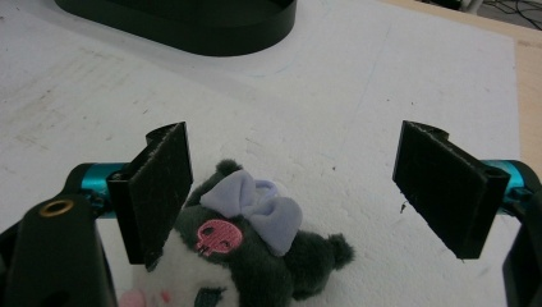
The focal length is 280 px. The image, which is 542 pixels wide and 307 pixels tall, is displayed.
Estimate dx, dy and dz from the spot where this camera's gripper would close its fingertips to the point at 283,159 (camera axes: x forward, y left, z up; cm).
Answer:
(8.0, 0.0, 0.2)

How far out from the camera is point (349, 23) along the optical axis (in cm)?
30.2

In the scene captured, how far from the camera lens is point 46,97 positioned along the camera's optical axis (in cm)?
22.1

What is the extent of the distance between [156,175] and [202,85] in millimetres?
168

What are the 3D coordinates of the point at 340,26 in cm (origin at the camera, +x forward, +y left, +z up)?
(29.9, -7.6, 13.7)

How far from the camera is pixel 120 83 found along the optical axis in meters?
0.233

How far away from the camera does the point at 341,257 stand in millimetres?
131

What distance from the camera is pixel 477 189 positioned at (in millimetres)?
72

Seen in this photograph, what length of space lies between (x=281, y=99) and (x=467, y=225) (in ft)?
0.561

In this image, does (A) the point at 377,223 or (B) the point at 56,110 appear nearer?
(A) the point at 377,223

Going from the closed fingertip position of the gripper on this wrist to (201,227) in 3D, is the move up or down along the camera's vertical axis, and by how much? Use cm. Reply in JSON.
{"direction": "down", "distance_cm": 2.3}

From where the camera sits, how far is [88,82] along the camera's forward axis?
9.17 inches

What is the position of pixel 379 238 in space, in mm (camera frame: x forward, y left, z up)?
(161, -63, -50)

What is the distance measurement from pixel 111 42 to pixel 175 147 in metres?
0.235

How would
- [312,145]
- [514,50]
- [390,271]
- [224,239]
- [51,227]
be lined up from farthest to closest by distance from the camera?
1. [514,50]
2. [312,145]
3. [390,271]
4. [224,239]
5. [51,227]

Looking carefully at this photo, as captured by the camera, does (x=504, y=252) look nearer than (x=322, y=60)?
Yes

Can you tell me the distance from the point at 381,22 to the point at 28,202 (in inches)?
13.78

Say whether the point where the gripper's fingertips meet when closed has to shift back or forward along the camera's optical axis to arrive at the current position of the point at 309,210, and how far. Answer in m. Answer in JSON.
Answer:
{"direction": "forward", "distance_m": 0.058}

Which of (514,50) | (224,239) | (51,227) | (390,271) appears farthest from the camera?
(514,50)

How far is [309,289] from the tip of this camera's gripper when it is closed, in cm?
5.1

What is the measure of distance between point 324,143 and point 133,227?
0.152 meters

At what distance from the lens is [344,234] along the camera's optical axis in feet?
0.531

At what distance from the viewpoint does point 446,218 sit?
8.3 centimetres

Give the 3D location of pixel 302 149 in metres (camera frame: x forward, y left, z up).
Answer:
(0.198, -0.023, 0.003)

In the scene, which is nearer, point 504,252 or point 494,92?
point 504,252

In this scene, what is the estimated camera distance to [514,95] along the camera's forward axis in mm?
240

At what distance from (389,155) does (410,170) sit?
102mm
